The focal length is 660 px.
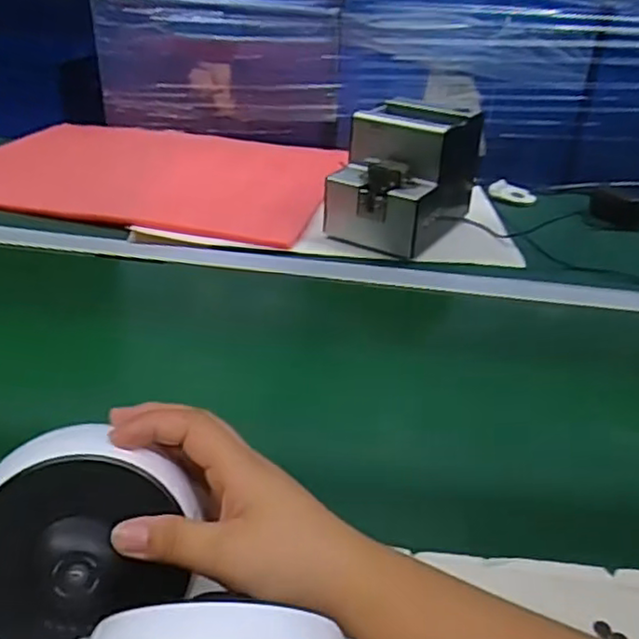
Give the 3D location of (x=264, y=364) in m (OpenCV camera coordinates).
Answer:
(-0.109, 0.089, 1.294)

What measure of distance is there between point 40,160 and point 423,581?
3.077 feet

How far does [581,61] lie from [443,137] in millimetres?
453

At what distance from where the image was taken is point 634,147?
1106 millimetres

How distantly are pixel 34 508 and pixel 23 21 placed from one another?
2603 mm

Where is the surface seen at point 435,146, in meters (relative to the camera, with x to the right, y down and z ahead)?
(0.135, -0.201, 0.763)

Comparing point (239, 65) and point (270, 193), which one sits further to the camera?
point (239, 65)

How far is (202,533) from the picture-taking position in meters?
0.284

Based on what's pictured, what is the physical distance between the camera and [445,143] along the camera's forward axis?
75.7 centimetres

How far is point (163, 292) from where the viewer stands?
4.081 ft

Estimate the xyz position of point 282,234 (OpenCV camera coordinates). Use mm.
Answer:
(-46, -107, 827)

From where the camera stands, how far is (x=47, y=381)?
1213mm

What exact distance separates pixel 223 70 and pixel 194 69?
0.159 ft

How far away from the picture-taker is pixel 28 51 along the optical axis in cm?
244.8

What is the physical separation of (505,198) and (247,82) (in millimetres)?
472

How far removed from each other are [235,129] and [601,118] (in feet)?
2.026

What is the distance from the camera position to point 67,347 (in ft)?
4.003

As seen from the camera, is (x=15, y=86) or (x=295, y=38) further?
(x=15, y=86)

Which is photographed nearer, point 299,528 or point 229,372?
point 299,528

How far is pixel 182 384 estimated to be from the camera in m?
1.268

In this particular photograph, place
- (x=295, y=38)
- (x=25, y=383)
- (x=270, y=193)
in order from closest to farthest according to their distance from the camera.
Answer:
(x=270, y=193)
(x=295, y=38)
(x=25, y=383)

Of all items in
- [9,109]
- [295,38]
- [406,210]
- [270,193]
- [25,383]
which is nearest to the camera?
[406,210]

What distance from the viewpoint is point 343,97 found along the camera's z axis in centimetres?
110.8
